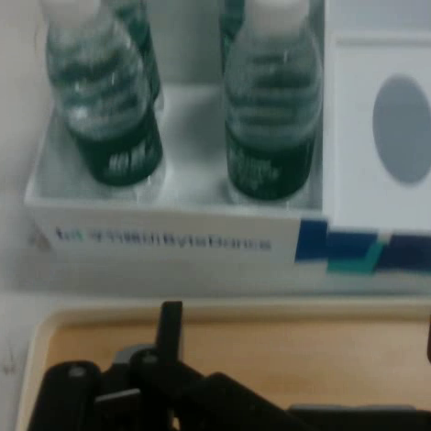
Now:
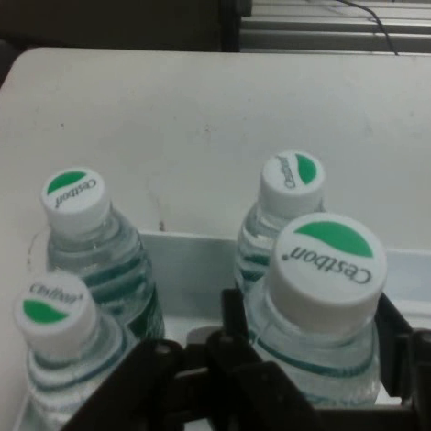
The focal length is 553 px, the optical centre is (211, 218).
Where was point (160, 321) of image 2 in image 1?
[155, 71]
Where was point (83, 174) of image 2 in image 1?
out of view
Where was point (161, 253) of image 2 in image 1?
[153, 19]
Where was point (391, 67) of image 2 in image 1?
out of view
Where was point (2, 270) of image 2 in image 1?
[11, 59]
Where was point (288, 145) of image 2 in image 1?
out of view
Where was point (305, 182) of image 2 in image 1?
out of view
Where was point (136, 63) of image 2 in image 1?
out of view
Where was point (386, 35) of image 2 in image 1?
out of view
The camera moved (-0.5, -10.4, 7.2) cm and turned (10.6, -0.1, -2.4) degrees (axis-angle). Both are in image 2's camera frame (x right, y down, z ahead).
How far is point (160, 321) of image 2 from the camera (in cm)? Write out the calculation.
Same point in image 1: (155, 71)
Lens distortion: small
With the camera's turn undone = (155, 71) rotated by (-10.6, 0.1, 2.4) degrees = (162, 174)
Disparity in y = 174 - 321 = -147 px
Pixels from centre = 174 - 218 = -44 px
Depth = (focal length × move down - pixels from centre × move ahead) / disparity = (553 × (-10.4) - (-44) × 7.2) / (-147) = (-5751.2 - (-316.8)) / (-147) = -5434.4 / (-147) = 37.0 cm
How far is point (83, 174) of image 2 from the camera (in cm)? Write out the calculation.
Same point in image 1: out of view, so can't triangulate
Depth ≈ 27.8 cm
